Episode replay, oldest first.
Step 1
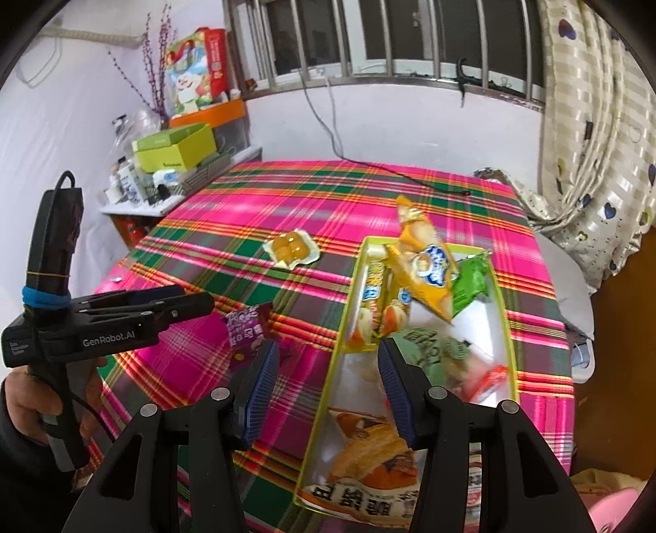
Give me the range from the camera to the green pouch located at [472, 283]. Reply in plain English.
The camera is separated from the green pouch located at [472, 283] by 22 cm.

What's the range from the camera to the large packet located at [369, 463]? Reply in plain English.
The estimated depth of the large packet located at [369, 463] from the camera is 11 cm.

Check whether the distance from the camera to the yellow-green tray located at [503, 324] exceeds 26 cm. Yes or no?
No

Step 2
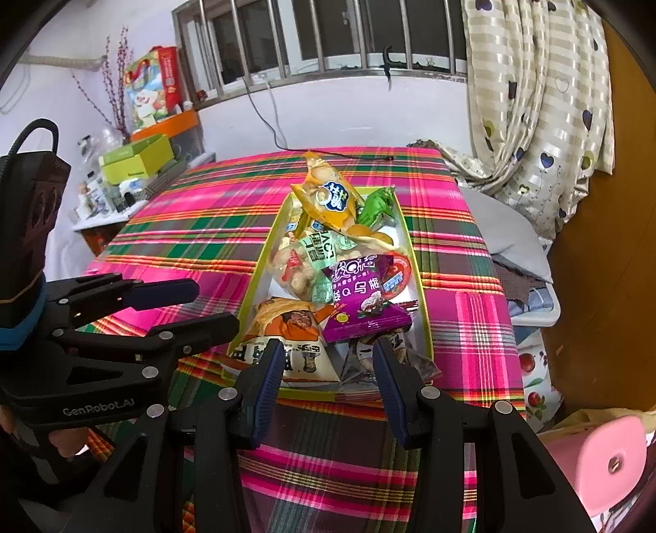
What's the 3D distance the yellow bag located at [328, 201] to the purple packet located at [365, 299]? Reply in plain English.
A string stretched from the yellow bag located at [328, 201] to the purple packet located at [365, 299] would measure 15 cm.

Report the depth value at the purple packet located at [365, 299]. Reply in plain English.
The purple packet located at [365, 299] appears at a camera distance of 17 cm.

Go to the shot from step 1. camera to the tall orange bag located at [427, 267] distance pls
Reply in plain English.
Looking through the camera, the tall orange bag located at [427, 267] is about 21 cm away.

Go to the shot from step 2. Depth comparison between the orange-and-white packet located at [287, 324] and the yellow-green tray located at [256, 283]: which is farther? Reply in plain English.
Of the orange-and-white packet located at [287, 324] and the yellow-green tray located at [256, 283], the one sitting further away is the yellow-green tray.

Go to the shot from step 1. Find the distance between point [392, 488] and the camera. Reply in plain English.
The distance from the camera to point [392, 488] is 10 cm.

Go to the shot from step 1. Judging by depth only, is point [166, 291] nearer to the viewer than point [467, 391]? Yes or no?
No

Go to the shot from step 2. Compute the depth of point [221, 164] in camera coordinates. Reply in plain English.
Point [221, 164] sits 67 cm from the camera.

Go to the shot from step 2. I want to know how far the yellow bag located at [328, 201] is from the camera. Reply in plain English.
The z-distance from the camera to the yellow bag located at [328, 201] is 27 cm.

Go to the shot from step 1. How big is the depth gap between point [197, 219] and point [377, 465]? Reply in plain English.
The distance from the camera to point [197, 219] exceeds that to point [377, 465] by 36 cm.

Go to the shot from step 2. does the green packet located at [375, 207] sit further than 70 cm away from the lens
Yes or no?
No

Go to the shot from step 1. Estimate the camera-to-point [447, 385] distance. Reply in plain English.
Point [447, 385] has a depth from the camera of 16 cm.

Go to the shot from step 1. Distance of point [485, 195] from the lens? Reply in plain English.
Point [485, 195] has a depth from the camera of 42 cm.

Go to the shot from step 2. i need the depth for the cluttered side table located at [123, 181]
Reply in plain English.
The z-distance from the camera to the cluttered side table located at [123, 181] is 62 cm.

